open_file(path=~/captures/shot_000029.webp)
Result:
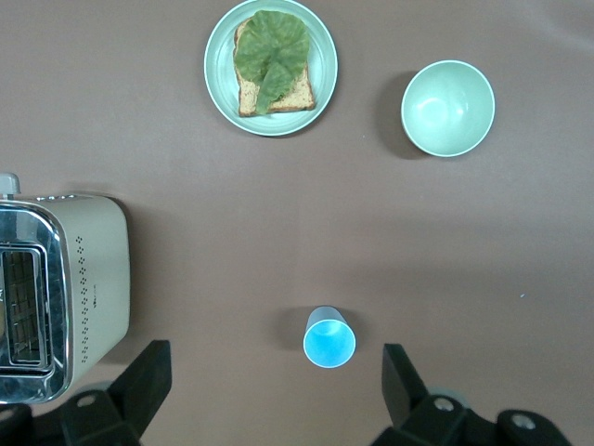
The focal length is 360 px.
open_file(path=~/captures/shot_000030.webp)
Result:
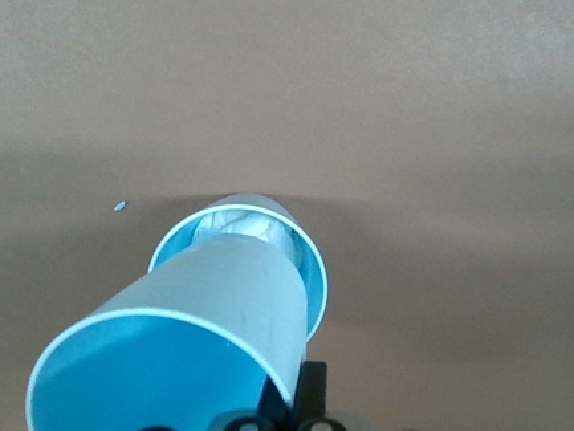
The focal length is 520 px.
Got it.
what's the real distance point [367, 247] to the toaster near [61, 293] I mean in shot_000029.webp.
approximately 43.2 cm

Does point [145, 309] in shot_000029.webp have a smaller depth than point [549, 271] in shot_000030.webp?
no

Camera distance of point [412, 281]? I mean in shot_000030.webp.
approximately 30.7 cm

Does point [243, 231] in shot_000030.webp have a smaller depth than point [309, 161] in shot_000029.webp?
yes

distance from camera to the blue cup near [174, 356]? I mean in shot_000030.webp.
approximately 19.9 cm

